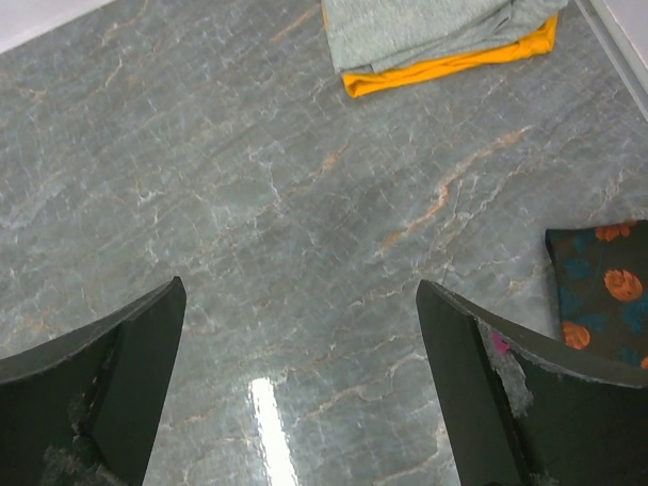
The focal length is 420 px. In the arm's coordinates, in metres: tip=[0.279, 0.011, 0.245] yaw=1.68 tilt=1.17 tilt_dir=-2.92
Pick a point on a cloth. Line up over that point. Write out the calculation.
Cloth: at (537, 43)
Where the gripper would land: (373, 327)
Gap right in the picture ~ 0.166 m
Gap up in the picture ~ 0.246 m
Picture right, in the arm's axes = (cos(yaw), sin(yaw)) = (cos(1.68), sin(1.68)) = (-0.109, 0.994)
Picture up, in the arm's axes = (-sin(yaw), cos(yaw)) = (-0.994, -0.109)
Move = gap right * picture right + gap up * picture up = 0.166 * (-0.109, 0.994) + 0.246 * (-0.994, -0.109) = (-0.263, 0.138) m
Goal = tip + move = (0.279, 0.011) + (-0.263, 0.138) = (0.016, 0.149) m
Distance to move = sqrt((-0.263)**2 + 0.138**2) = 0.297 m
Lined up before moving (within 0.02 m)? 0.297 >= 0.02, so no
